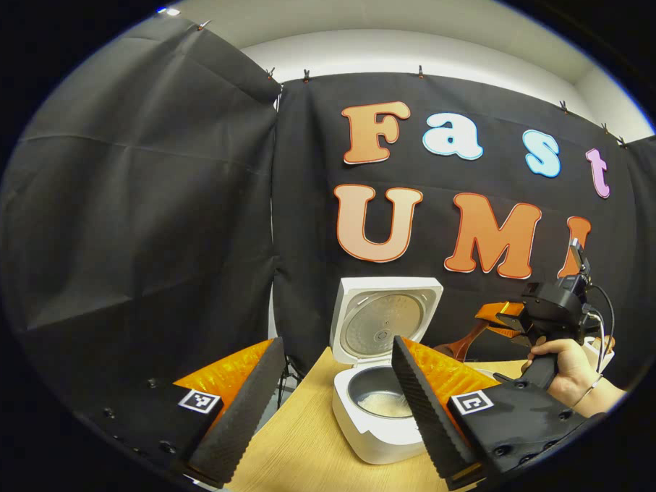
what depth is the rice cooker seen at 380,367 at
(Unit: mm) 476
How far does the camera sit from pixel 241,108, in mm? 700
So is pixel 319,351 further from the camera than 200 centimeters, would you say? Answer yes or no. no
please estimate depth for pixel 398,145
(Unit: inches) 31.0
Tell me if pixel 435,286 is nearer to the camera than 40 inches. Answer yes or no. yes
